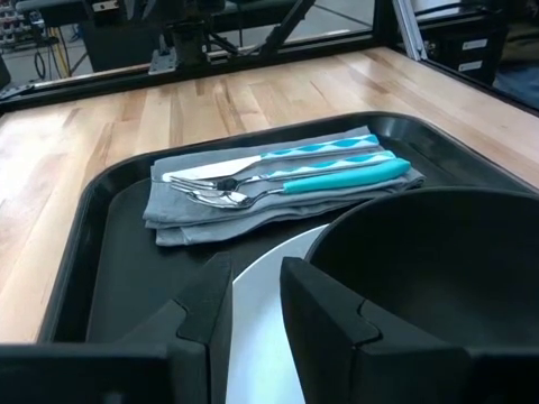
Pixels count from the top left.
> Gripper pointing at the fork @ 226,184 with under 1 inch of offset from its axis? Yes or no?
no
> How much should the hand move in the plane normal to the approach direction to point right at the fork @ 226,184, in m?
It's 0.008 metres left and 0.040 metres down.
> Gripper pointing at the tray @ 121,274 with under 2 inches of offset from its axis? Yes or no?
no
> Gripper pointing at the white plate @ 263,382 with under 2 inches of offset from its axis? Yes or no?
no
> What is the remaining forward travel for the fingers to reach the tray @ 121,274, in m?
Around 0.157 metres to go.
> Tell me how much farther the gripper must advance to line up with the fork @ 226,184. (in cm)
Estimated 22.3 centimetres.
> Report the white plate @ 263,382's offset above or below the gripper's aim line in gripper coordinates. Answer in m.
Shift 0.100 metres down.
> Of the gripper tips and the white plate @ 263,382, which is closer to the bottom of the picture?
The white plate @ 263,382 is closer to the bottom edge than the gripper tips.
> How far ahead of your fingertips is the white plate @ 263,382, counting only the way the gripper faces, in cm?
5.4 centimetres.
